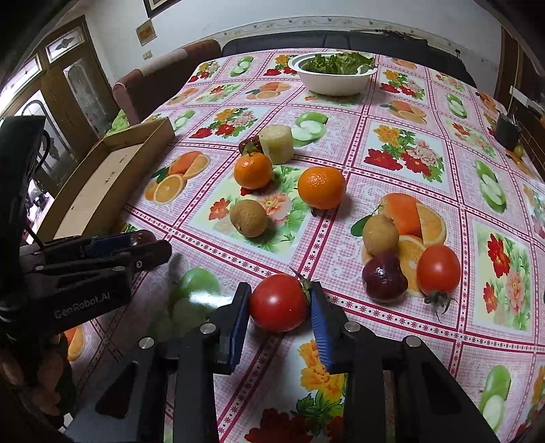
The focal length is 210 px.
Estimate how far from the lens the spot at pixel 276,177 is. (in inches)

The spot at pixel 276,177 sits about 7.6 in away.

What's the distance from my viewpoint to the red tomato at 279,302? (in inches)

Estimated at 4.0 in.

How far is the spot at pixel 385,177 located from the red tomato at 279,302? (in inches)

approx 6.0 in

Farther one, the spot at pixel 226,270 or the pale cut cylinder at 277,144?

Probably the pale cut cylinder at 277,144.

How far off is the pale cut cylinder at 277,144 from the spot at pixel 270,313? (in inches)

About 5.9 in.

